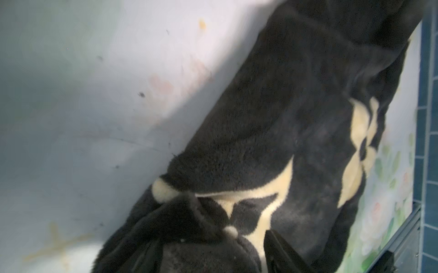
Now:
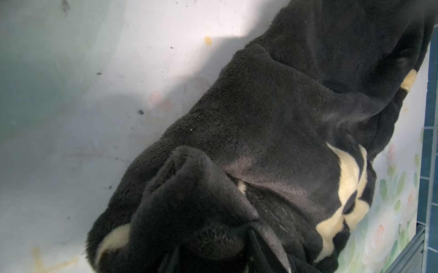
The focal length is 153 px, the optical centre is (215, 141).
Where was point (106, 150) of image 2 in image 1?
[111, 132]
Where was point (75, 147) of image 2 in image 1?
[82, 129]
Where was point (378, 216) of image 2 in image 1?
[374, 195]
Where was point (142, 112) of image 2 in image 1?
[142, 95]
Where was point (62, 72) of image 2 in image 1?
[66, 57]
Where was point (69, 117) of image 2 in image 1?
[76, 100]
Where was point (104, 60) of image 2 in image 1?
[105, 46]
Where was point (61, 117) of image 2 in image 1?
[68, 100]
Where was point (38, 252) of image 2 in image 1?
[55, 227]
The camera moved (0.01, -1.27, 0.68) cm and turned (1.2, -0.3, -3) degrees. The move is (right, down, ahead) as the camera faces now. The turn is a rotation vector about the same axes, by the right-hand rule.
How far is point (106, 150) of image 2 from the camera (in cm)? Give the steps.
Same point in image 1: (111, 132)
Lens distortion: small
Without the rotation = (111, 132) rotated by (-1.2, 0.3, 3) degrees = (113, 130)
Disparity in y = 130 − 150 = -20 px
Pixels from centre = 130 − 141 = -11 px
Depth = (focal length × move down − pixels from centre × move ahead) ÷ disparity = (153 × (-1.27) − (-11) × 0.68) ÷ (-20) = (-194.31 − (-7.48)) ÷ (-20) = -186.83 ÷ (-20) = 9.3 cm
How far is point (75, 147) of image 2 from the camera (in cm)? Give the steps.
Same point in image 1: (82, 129)
Lens distortion: small
Without the rotation = (82, 129) rotated by (-1.2, 0.3, 3) degrees = (84, 125)
Disparity in y = 125 − 147 = -22 px
Pixels from centre = 125 − 141 = -16 px
Depth = (focal length × move down − pixels from centre × move ahead) ÷ disparity = (153 × (-1.27) − (-16) × 0.68) ÷ (-22) = (-194.31 − (-10.88)) ÷ (-22) = -183.43 ÷ (-22) = 8.3 cm
